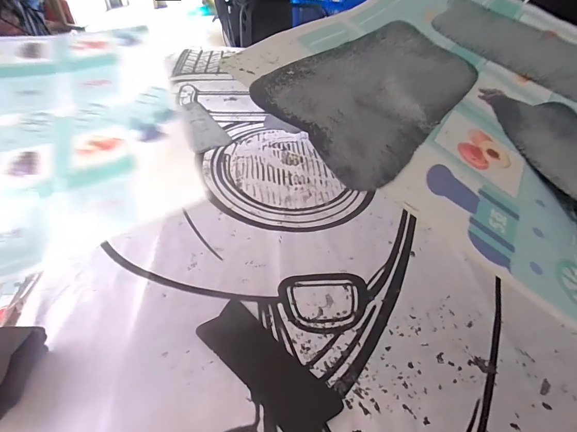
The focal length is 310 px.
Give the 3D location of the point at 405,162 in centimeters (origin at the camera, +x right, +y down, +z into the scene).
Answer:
(7.2, -3.3, 18.9)

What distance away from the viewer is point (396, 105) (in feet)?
0.728

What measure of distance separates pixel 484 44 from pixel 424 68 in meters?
0.113

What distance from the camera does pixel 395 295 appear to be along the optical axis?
0.474 metres

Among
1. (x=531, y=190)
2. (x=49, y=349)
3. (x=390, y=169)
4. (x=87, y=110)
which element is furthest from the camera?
(x=87, y=110)

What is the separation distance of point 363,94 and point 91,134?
36.1 centimetres

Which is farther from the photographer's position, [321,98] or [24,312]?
[24,312]

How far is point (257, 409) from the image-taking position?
1.161 feet

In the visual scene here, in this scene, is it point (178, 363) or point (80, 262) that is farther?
point (80, 262)

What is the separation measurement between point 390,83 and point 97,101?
0.413 meters

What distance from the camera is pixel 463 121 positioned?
0.244m

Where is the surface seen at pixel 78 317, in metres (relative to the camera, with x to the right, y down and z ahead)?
(-0.282, 0.136, 0.413)

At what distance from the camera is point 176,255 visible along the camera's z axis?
491 millimetres

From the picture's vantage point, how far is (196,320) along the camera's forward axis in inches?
16.42

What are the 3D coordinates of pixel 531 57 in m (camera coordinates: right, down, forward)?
(0.249, -0.163, 0.316)

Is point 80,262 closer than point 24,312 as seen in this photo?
No

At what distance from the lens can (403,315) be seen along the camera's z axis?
45.1 centimetres

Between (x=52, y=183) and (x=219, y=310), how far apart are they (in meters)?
0.255

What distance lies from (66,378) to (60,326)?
7.2cm

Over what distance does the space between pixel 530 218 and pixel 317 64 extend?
0.564 feet

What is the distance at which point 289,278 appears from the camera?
479mm

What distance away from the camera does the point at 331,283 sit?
1.570 feet

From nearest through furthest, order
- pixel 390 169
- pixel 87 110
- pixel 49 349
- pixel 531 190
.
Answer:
pixel 390 169, pixel 531 190, pixel 49 349, pixel 87 110
